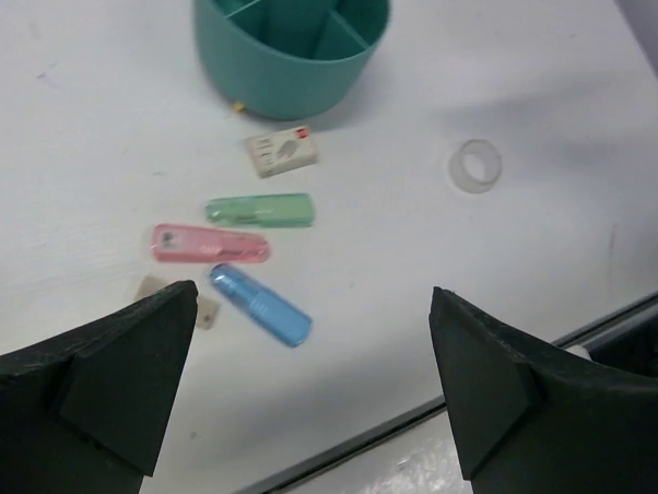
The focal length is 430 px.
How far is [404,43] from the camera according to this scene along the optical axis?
1.497 ft

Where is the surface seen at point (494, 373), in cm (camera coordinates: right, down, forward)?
(3.5, 2.7, 9.1)

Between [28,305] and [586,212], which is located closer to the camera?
[28,305]

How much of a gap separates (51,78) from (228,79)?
0.140 metres

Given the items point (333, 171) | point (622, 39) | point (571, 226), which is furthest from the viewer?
point (622, 39)

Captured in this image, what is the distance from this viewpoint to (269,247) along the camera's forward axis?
0.344 metres

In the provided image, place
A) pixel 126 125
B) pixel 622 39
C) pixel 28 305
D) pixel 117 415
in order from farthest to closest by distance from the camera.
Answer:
pixel 622 39 > pixel 126 125 > pixel 28 305 > pixel 117 415

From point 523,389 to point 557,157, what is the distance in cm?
47.5

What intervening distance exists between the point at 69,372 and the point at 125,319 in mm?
28

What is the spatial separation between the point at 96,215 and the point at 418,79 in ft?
1.091

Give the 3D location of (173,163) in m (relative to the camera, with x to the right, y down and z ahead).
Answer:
(-0.124, -0.066, 0.339)

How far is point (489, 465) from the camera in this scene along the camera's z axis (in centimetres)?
9.4

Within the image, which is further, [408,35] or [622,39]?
[622,39]

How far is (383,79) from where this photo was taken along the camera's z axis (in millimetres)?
432

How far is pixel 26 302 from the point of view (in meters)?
0.281

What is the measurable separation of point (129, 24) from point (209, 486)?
0.370 m

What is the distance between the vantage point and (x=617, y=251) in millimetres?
466

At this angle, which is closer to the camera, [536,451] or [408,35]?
[536,451]

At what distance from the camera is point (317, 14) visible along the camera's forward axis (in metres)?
0.304

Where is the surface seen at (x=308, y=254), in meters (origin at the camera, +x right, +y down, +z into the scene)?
(-0.017, 0.006, 0.353)

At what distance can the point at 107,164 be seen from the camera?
1.060ft

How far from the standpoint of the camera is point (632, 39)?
1.960ft

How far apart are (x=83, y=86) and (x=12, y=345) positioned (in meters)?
0.200
